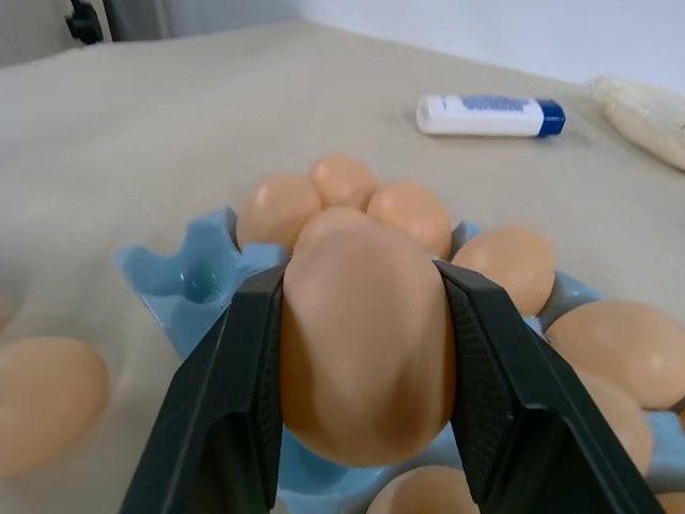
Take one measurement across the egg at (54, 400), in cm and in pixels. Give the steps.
Real size ≈ 4.1 cm
Endpoints: (54, 337), (54, 457)
Size in pixels = 457 - 337 = 120 px
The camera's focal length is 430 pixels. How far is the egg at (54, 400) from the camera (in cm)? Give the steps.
Depth = focal length * real size / size in pixels = 430 * 4.1 / 120 = 14.7 cm
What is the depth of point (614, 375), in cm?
13.8
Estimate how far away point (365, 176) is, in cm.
24.1
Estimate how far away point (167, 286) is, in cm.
19.4
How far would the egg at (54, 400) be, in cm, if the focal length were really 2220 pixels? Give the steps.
Depth = focal length * real size / size in pixels = 2220 * 4.1 / 120 = 75.8 cm
